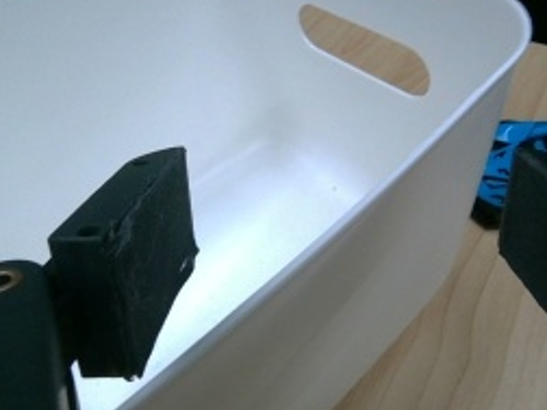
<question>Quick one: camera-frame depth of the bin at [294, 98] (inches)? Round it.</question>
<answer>11</answer>
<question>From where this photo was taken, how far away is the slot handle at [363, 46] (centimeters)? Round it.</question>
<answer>39</answer>
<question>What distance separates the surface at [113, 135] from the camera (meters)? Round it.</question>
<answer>0.27</answer>
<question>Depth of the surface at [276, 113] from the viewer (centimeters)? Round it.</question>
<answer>30</answer>
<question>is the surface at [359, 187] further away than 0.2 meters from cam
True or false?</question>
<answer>True.</answer>
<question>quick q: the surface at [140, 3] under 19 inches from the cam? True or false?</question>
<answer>True.</answer>
